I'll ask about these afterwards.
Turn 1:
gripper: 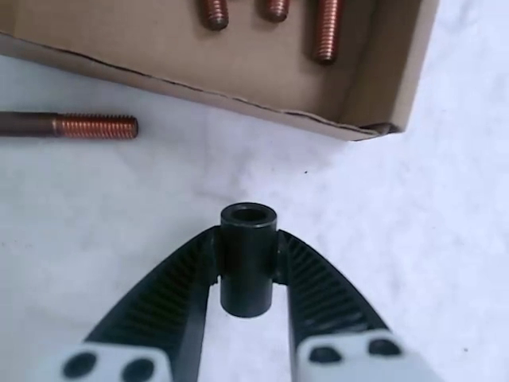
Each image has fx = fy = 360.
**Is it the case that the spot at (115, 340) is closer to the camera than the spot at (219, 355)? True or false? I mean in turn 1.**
true

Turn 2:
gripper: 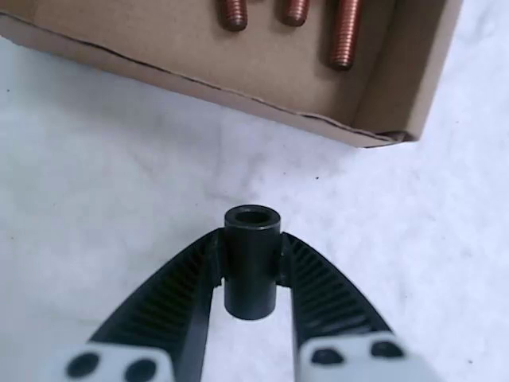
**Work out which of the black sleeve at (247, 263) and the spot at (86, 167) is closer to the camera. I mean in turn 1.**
The black sleeve at (247, 263).

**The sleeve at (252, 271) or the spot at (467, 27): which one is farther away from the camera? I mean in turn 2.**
That's the spot at (467, 27).

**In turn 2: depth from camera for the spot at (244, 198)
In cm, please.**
It's about 15.6 centimetres away.

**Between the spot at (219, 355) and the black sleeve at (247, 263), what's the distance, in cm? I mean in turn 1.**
My estimate is 5.8 centimetres.

